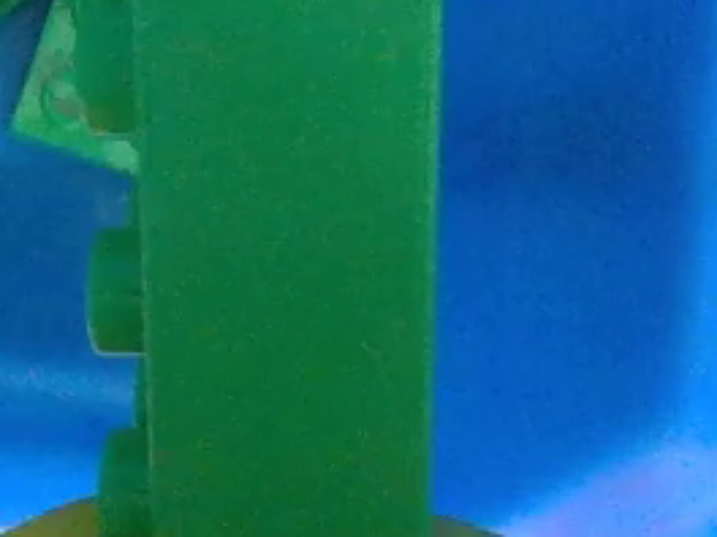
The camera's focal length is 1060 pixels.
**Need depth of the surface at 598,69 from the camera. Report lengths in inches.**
About 5.3 in.

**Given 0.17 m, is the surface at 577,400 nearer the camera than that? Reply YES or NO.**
YES.

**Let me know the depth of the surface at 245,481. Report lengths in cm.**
About 7.9 cm.

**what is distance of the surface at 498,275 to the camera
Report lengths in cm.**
About 15.4 cm.

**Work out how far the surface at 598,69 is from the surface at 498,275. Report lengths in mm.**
About 34 mm.

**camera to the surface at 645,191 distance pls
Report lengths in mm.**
About 123 mm.

